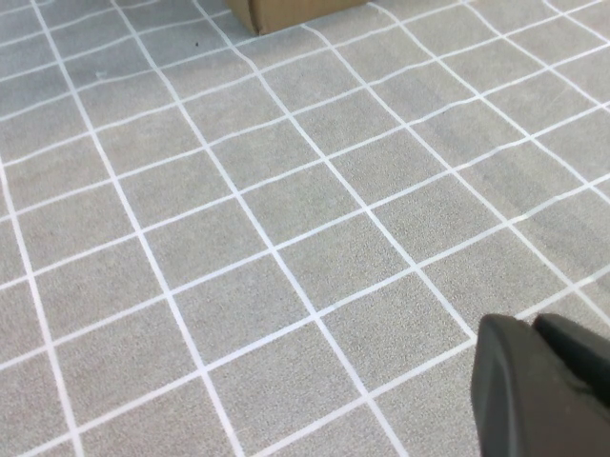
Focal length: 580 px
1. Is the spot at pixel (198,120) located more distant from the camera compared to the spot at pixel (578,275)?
Yes
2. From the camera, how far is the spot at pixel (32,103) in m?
Around 0.329 meters
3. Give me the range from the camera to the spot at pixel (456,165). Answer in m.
Around 0.282 meters
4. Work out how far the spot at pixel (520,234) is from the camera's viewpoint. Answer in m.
Around 0.253 meters
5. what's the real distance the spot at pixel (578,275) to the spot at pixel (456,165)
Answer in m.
Around 0.077 meters
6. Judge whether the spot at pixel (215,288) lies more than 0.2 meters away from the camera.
Yes
